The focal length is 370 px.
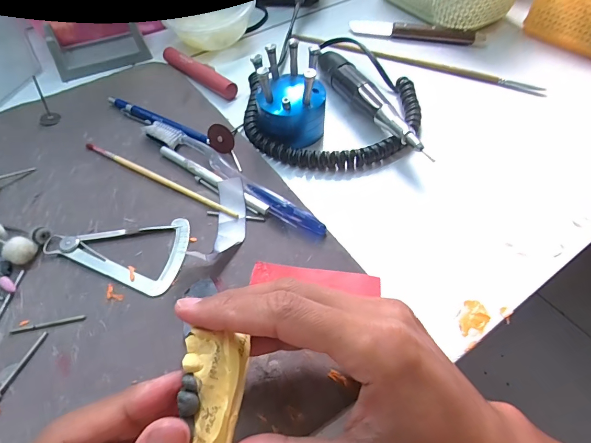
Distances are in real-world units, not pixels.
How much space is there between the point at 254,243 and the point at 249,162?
8.0cm

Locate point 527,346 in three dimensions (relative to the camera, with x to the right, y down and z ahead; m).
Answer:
(0.741, 0.399, 1.179)

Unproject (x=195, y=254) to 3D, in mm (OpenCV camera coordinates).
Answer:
(-70, 23, 258)

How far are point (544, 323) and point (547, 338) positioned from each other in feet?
0.180

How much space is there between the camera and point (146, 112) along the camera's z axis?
0.343 metres

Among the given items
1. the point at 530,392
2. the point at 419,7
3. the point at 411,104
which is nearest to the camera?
the point at 411,104

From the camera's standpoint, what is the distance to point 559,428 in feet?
3.959

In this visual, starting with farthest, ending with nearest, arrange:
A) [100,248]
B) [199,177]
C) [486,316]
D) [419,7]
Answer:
1. [419,7]
2. [199,177]
3. [100,248]
4. [486,316]

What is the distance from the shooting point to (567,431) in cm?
119.3

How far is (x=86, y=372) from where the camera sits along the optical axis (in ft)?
0.701

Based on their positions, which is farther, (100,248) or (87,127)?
(87,127)

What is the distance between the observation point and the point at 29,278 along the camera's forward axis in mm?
250

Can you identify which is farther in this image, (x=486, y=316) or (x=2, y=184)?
(x=2, y=184)

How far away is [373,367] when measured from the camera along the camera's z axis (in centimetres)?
13.7

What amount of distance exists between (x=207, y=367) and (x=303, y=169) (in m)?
0.198

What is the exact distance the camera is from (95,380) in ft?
0.691

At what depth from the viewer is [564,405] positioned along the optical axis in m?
1.161

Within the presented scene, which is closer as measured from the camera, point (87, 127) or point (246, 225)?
point (246, 225)

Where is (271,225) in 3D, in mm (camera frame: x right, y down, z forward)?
(-18, 3, 273)

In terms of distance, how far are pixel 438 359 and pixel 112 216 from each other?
0.802ft

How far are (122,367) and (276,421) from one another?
0.311 feet

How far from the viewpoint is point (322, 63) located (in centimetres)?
37.1

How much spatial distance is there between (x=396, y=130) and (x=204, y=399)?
245mm
